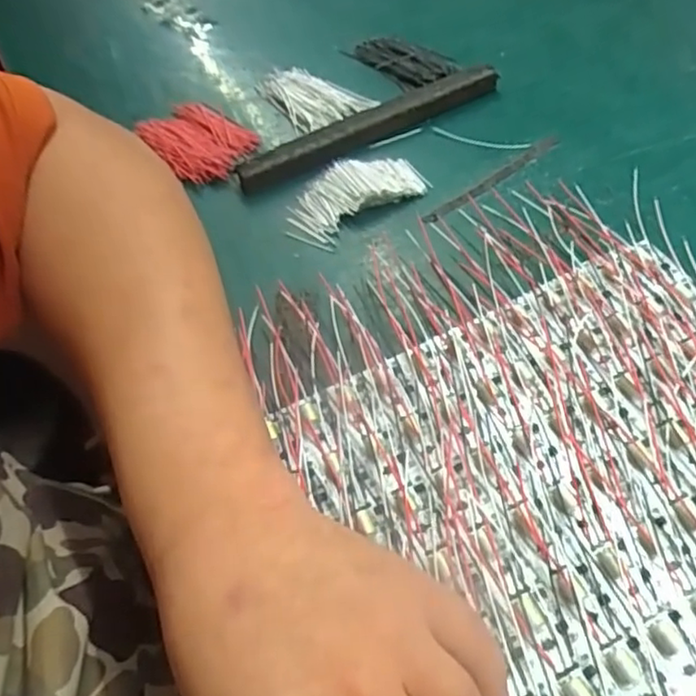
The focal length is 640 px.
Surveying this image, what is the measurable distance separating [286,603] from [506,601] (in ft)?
0.385

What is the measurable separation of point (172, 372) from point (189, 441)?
2.9 cm

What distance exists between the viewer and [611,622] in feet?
0.877

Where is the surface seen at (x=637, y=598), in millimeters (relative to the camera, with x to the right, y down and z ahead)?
(127, 109, 271)

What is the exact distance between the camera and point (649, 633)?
0.262 m

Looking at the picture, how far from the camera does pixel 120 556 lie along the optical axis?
344 mm

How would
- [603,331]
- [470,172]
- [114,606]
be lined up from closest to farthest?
[114,606], [603,331], [470,172]

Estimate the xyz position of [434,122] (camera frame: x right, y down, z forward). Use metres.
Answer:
(0.074, -0.191, 0.533)

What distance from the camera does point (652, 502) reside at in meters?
0.294

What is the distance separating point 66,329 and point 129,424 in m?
0.056

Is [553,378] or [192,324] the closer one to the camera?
[192,324]

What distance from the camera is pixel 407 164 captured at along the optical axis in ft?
1.629

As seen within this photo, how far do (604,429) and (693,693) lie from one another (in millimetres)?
121

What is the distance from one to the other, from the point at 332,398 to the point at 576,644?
16.9cm

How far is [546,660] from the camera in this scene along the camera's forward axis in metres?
0.263

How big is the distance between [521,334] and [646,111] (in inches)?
11.36

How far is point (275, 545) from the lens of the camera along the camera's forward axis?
0.737 ft

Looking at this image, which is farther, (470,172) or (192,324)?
(470,172)

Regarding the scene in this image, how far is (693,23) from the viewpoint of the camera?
1.883 ft

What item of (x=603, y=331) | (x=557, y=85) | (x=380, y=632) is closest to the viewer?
(x=380, y=632)

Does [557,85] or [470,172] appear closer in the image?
[470,172]

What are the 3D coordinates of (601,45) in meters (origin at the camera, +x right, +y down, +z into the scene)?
(0.245, -0.293, 0.592)

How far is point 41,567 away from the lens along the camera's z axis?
29.4cm
